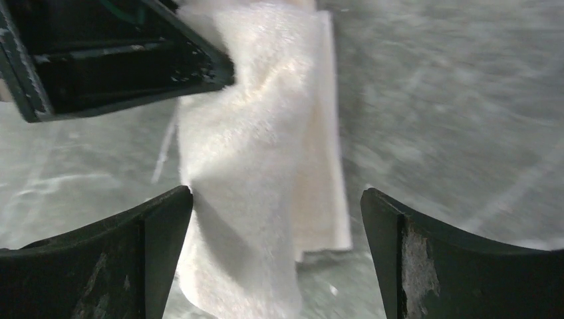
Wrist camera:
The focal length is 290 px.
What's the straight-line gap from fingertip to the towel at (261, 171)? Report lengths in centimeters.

1.6 cm.

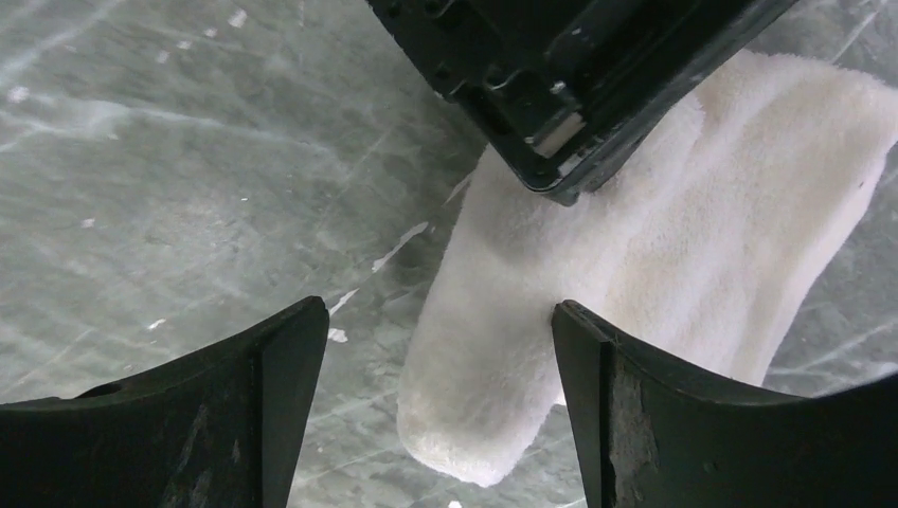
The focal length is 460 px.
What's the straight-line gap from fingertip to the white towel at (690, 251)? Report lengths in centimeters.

11.0 cm.

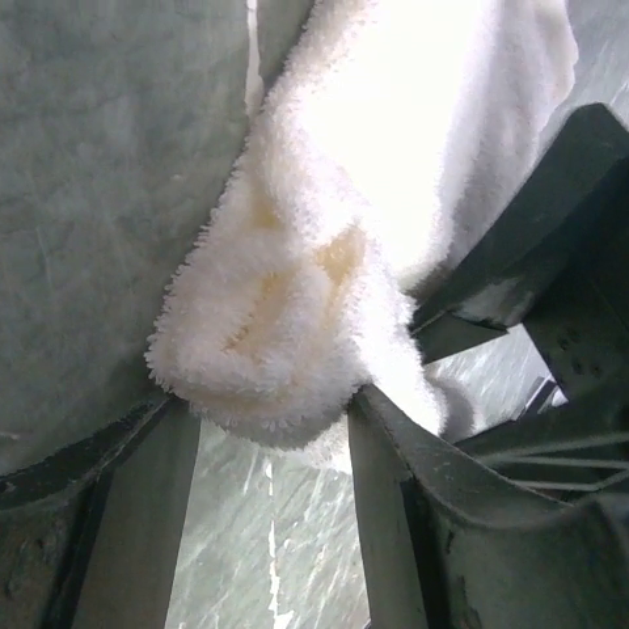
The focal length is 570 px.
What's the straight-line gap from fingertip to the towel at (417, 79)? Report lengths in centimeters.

9.1 cm.

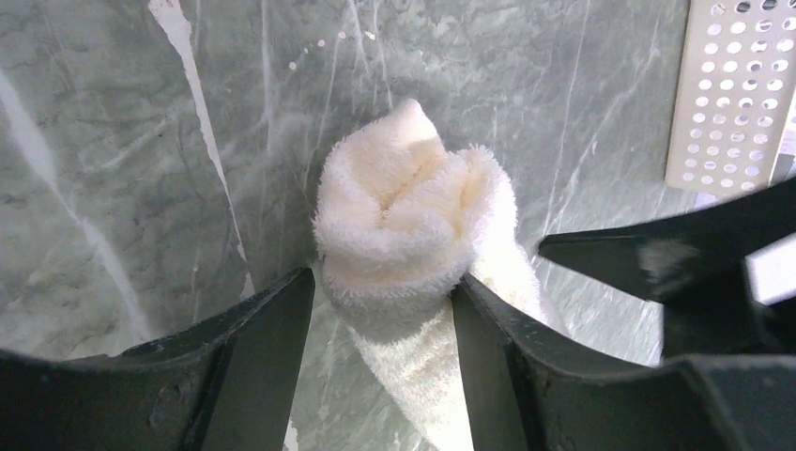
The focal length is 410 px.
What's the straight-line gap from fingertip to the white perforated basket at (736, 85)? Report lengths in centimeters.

37.5 cm.

